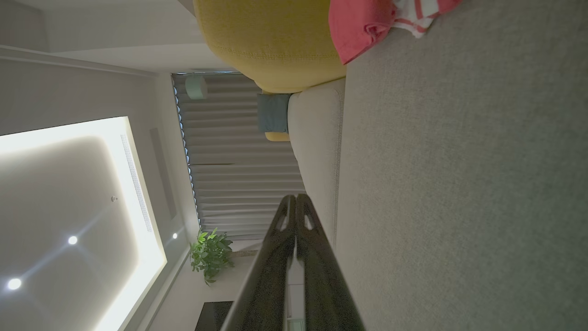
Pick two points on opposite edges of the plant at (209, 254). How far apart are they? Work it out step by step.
True span ≈ 73.6 cm
Opposite edges: (192, 269), (228, 240)
Span in pixels = √((228 - 192)² + (269 - 240)²) = 46 px
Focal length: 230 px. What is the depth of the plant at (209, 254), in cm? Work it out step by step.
Distance = focal length · true span / span in pixels = 230 · 73.6 / 46 = 368.0 cm
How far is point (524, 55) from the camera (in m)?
0.100
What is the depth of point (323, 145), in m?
0.698
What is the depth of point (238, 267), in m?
3.710
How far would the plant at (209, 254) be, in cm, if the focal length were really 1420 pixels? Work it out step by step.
Distance = focal length · true span / span in pixels = 1420 · 73.6 / 46 = 2272.0 cm
